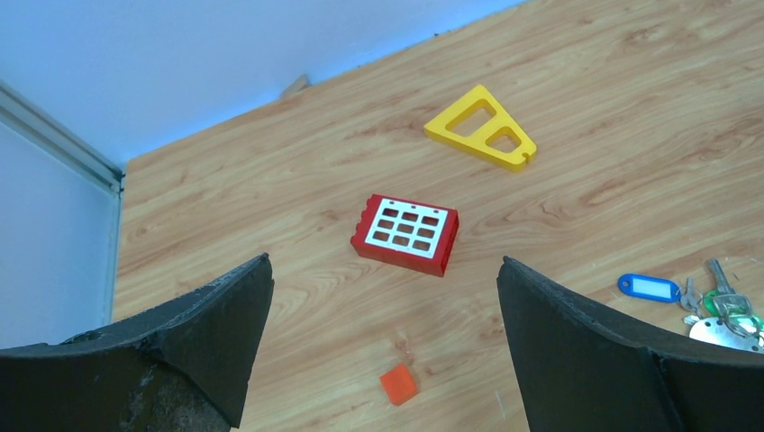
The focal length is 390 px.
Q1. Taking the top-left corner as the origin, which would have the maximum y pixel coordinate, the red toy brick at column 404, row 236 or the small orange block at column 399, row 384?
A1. The small orange block

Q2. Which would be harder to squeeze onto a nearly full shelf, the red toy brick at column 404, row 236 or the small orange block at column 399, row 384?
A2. The red toy brick

